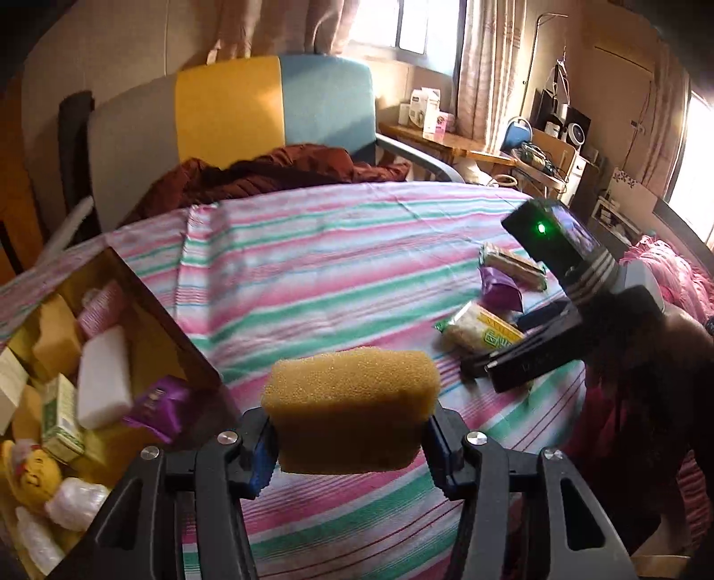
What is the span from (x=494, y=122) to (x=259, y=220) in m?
1.572

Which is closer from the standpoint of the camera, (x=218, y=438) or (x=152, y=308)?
(x=218, y=438)

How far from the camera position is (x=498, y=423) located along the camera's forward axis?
18.2cm

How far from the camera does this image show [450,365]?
0.723 ft

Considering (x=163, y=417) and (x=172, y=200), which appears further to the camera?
(x=172, y=200)

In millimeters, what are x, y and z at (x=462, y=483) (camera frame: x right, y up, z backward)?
(30, -47, -60)

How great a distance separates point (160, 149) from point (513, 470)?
1.078 metres

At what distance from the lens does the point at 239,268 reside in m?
0.287

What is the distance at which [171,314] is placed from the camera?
0.764 feet

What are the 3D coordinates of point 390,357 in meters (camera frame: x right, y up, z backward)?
(0.014, -0.017, -0.099)

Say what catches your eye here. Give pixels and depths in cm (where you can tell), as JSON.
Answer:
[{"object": "striped tablecloth", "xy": [313, 277], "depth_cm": 28.7}, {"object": "green carton", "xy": [60, 417]}, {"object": "yellow toy", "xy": [29, 475]}, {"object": "white bar", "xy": [105, 375]}, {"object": "brown garment", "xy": [268, 172], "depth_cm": 51.9}, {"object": "purple sachet", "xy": [161, 408], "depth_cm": 12.6}]

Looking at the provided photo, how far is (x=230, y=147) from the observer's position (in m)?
0.749

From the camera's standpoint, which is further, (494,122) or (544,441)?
(494,122)

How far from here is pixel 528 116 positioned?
1384 millimetres

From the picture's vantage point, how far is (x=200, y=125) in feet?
2.161

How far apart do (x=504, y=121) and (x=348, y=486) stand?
1.944 m

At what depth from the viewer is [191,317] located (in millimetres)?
237

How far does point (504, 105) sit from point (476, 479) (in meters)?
1.869
